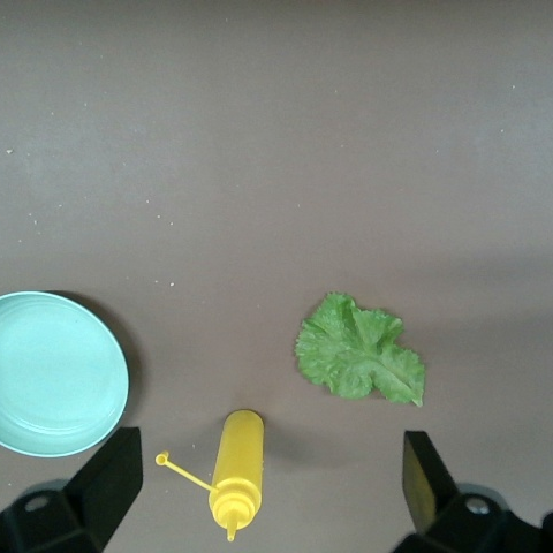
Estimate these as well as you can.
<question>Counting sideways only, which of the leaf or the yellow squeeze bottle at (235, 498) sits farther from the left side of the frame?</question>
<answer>The leaf</answer>
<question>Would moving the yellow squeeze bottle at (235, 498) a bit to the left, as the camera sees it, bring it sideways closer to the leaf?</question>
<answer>No</answer>
